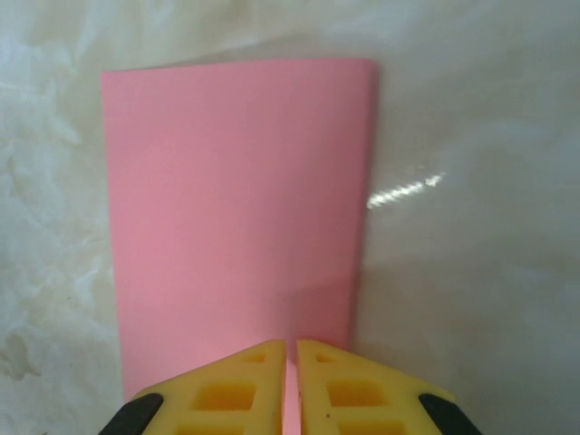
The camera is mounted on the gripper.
Measured from the camera, the paper @ (236, 198) is ten centimetres away.
Along the camera's viewing axis, the spot at pixel (415, 134) is eight centimetres out.
The straight-line distance between the spot at pixel (114, 284) and the paper @ (236, 198) is seven centimetres.
Between the spot at pixel (449, 262) and the spot at pixel (503, 407), the distance is three centimetres.
